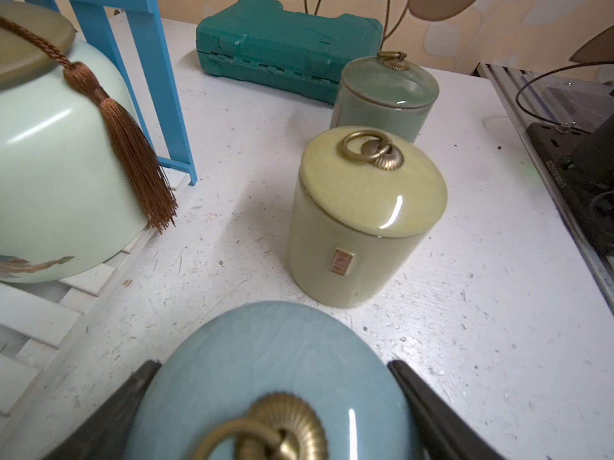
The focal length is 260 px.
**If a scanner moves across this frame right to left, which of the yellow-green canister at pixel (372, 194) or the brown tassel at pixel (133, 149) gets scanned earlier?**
The yellow-green canister

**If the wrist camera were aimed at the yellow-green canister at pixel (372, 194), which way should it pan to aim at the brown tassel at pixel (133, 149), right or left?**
Left

